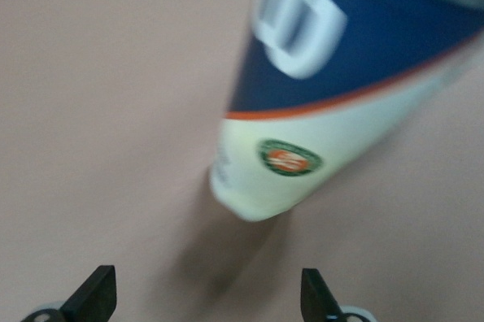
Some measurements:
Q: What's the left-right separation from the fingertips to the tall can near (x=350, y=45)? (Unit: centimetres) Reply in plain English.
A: The left-right offset of the tall can near (x=350, y=45) with respect to the end effector is 4.6 cm right.
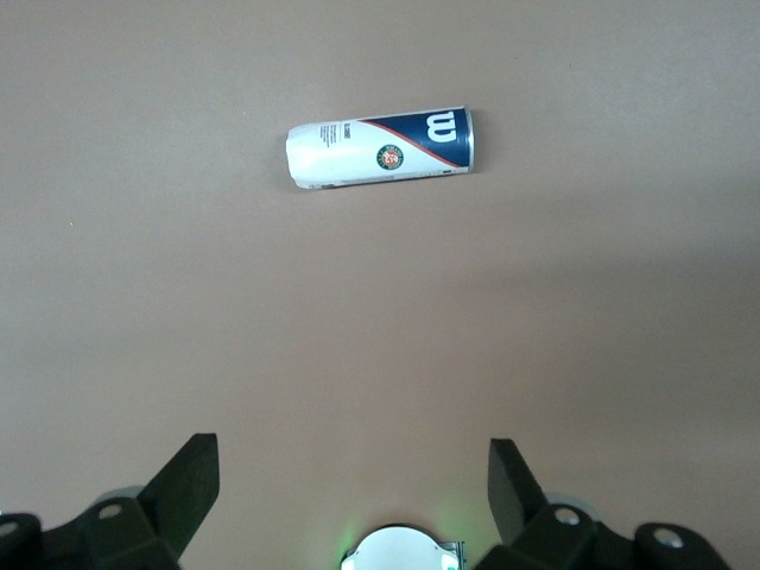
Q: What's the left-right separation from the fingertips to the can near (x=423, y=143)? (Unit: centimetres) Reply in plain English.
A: The left-right offset of the can near (x=423, y=143) with respect to the end effector is 5.3 cm right.
